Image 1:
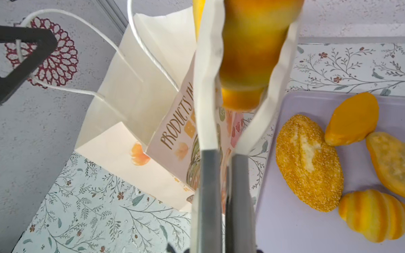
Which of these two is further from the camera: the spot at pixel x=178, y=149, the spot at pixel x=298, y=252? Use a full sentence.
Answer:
When the spot at pixel x=178, y=149 and the spot at pixel x=298, y=252 are compared by camera distance, the farther is the spot at pixel x=298, y=252.
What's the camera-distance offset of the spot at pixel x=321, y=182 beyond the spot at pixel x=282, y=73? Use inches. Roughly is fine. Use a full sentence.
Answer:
Along the optical axis, the spot at pixel x=321, y=182 is offset behind the spot at pixel x=282, y=73 by 9 in.
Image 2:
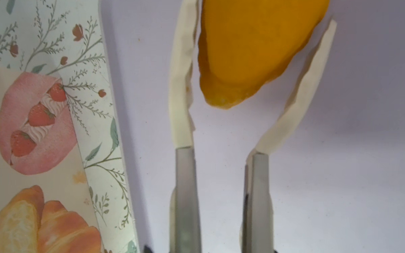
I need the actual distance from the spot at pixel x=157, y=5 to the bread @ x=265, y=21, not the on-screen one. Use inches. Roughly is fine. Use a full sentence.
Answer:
The spot at pixel x=157, y=5 and the bread @ x=265, y=21 are 5 in apart.
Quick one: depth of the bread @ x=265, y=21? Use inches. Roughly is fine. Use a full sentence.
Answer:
Relative to the camera, the bread @ x=265, y=21 sits at a depth of 4 in.
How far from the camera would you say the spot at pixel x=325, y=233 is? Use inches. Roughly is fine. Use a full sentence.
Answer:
From the lens, the spot at pixel x=325, y=233 is about 6 in away.
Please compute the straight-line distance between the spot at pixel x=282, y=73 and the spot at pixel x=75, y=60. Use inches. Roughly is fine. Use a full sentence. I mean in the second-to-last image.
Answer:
The actual distance between the spot at pixel x=282, y=73 and the spot at pixel x=75, y=60 is close to 30 in.
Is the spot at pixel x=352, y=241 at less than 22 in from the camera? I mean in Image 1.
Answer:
Yes
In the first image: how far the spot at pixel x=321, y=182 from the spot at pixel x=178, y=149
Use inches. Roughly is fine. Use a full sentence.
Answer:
distance from the spot at pixel x=321, y=182 to the spot at pixel x=178, y=149 is roughly 9 in
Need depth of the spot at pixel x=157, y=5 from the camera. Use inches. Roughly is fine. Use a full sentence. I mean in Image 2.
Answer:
From where the picture was taken, the spot at pixel x=157, y=5 is about 8 in away.
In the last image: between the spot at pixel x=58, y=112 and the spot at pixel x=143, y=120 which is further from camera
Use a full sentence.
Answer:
Between the spot at pixel x=143, y=120 and the spot at pixel x=58, y=112, the one that lies farther from the camera is the spot at pixel x=58, y=112.
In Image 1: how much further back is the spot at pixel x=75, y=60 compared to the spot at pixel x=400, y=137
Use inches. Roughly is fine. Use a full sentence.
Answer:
Depth-wise, the spot at pixel x=75, y=60 exceeds the spot at pixel x=400, y=137 by 15 in.
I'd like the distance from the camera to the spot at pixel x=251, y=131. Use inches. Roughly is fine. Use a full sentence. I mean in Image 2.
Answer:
Seen from the camera, the spot at pixel x=251, y=131 lies at a depth of 7 in.
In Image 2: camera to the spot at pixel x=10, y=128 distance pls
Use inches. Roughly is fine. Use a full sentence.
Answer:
Judging by eye, the spot at pixel x=10, y=128 is 8 in from the camera.
